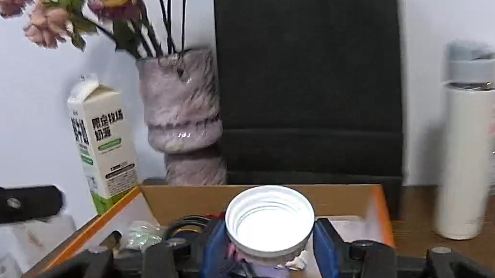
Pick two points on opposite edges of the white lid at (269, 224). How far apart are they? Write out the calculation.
True size ≈ 3.2 cm
Edge pixels: (269, 185), (269, 265)
Size in pixels = 265 - 185 = 80 px
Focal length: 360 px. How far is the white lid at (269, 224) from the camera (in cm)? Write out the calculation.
Depth = focal length * true size / size in pixels = 360 * 3.2 / 80 = 14.4 cm
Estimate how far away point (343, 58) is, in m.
0.421
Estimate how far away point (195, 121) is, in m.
0.514
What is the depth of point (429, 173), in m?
0.540
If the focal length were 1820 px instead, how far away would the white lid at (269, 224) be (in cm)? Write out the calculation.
Depth = focal length * true size / size in pixels = 1820 * 3.2 / 80 = 72.8 cm
